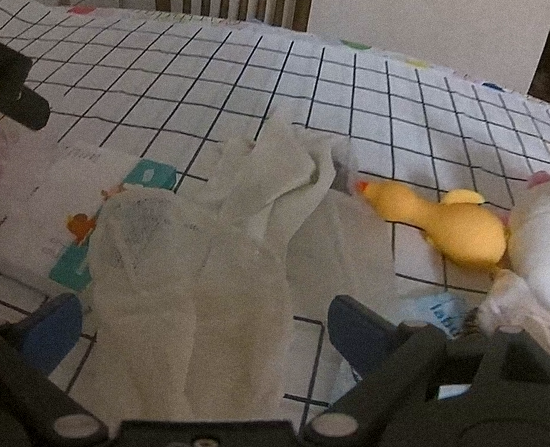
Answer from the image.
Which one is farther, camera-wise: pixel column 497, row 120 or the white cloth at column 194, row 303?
pixel column 497, row 120

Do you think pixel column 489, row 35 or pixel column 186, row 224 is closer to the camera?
pixel column 186, row 224

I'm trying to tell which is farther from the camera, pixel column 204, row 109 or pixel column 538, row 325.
pixel column 204, row 109

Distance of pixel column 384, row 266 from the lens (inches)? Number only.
10.7

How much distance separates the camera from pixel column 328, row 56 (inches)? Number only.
19.0

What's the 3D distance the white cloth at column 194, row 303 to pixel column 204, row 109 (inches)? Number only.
9.3

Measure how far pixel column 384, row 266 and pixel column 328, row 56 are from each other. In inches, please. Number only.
12.0

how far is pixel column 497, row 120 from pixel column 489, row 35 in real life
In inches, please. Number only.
33.8

